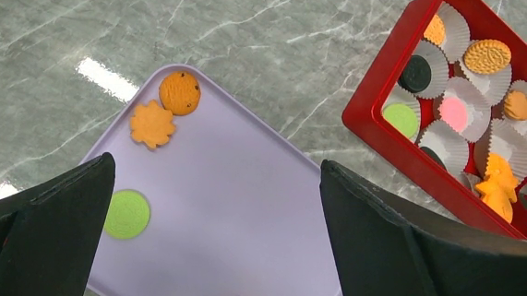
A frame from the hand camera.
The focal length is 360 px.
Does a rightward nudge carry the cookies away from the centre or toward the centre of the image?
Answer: Toward the centre.
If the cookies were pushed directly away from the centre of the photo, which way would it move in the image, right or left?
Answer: Left.
